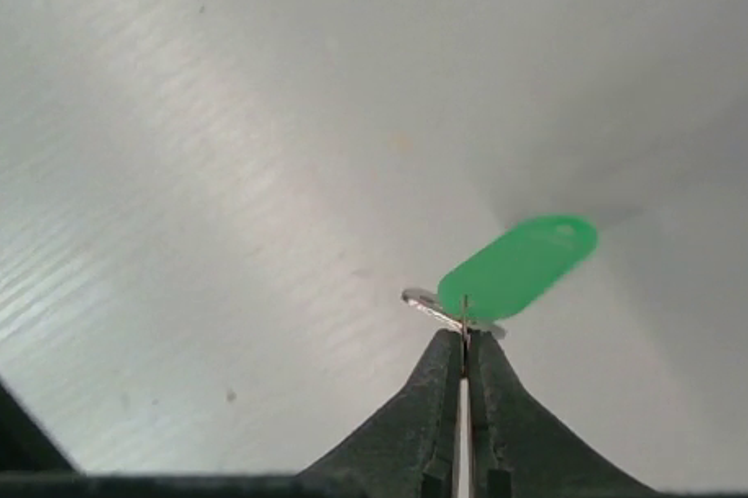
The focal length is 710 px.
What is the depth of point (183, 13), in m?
0.19
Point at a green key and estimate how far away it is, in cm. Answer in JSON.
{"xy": [492, 286], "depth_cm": 20.6}
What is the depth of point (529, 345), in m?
0.21
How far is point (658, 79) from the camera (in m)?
0.18
